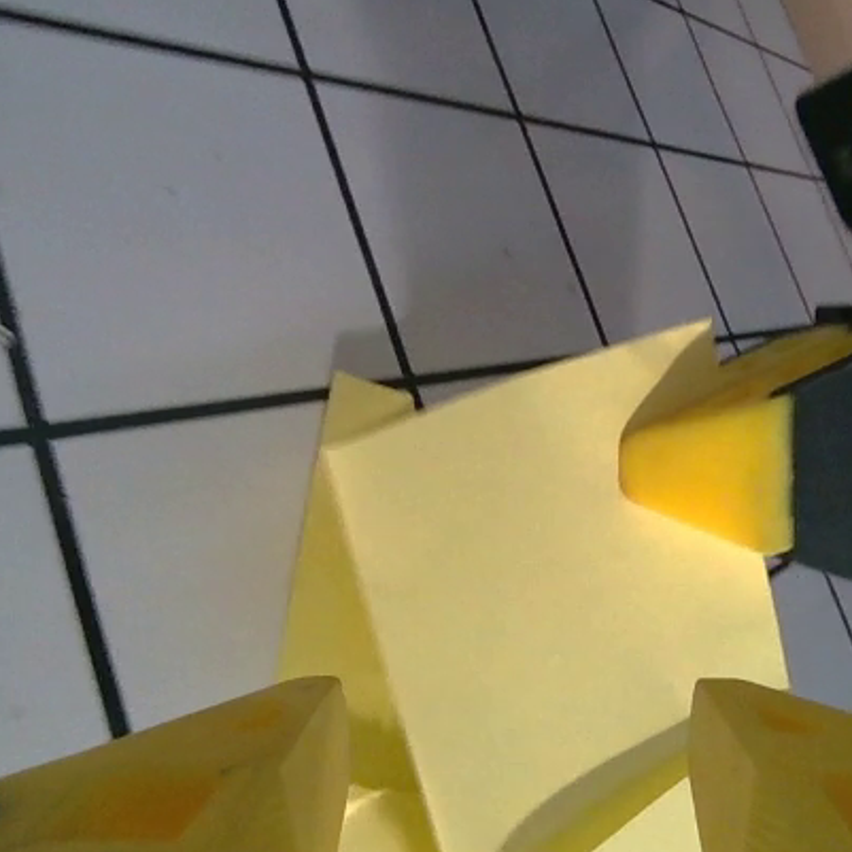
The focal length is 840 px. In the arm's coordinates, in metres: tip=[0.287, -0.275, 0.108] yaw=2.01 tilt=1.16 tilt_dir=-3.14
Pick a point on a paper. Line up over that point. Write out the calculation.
Paper: at (519, 625)
Spot straight below the gripper: (143, 786)
Gap right in the image ≈ 0.052 m
Gap up in the image ≈ 0.032 m
Image right, in the arm's axes = (cos(yaw), sin(yaw)) = (cos(2.01), sin(2.01)) = (-0.425, 0.905)
Image up, in the arm's axes = (-sin(yaw), cos(yaw)) = (-0.905, -0.425)
Move = gap right × image right + gap up × image up = 0.052 × (-0.425, 0.905) + 0.032 × (-0.905, -0.425) = (-0.051, 0.033) m
Target = tip + move = (0.287, -0.275) + (-0.051, 0.033) = (0.236, -0.242) m
Distance to move = √((-0.051)² + 0.033²) = 0.061 m
Lined up before moving (within 0.02 m)? 0.061 ≥ 0.02, so no
